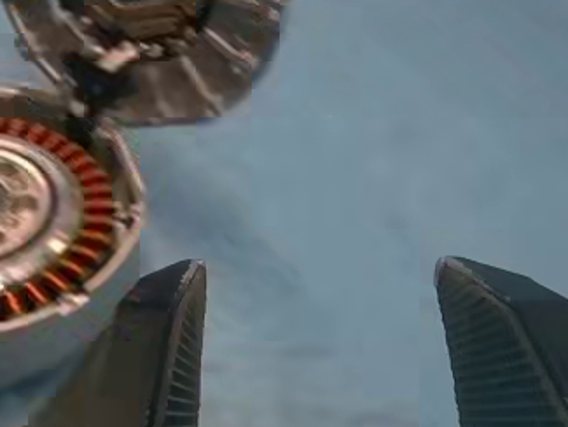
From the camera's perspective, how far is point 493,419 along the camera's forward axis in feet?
0.273

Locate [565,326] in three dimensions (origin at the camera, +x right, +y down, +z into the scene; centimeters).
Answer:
(3.1, 1.3, 7.9)

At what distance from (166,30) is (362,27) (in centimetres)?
17.3

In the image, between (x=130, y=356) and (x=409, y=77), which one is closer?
(x=130, y=356)

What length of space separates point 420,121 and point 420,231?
0.220ft

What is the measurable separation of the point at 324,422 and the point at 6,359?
0.089 m

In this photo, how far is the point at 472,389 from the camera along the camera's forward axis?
0.090 meters

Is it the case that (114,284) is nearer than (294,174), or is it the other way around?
(114,284)

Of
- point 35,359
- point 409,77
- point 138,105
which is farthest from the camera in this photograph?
point 409,77

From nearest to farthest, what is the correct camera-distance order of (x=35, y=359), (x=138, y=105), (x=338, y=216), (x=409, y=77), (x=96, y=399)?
(x=96, y=399)
(x=35, y=359)
(x=138, y=105)
(x=338, y=216)
(x=409, y=77)

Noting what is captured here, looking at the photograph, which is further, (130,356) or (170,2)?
(170,2)

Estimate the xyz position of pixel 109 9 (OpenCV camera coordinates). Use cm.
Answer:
(-5.1, -5.9, 19.7)

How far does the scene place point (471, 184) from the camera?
285 millimetres

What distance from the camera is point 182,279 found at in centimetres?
9.1

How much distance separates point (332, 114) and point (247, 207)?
0.071m

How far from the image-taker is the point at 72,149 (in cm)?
20.6

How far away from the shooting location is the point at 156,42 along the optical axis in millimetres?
196

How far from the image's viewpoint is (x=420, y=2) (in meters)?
0.389

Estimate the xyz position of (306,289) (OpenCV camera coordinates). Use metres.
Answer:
(0.007, 0.025, 0.228)

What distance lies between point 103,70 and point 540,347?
15.9 cm

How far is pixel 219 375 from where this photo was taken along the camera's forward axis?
0.652 ft

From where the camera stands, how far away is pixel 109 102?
20.4 centimetres

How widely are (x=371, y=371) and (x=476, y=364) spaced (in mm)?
127
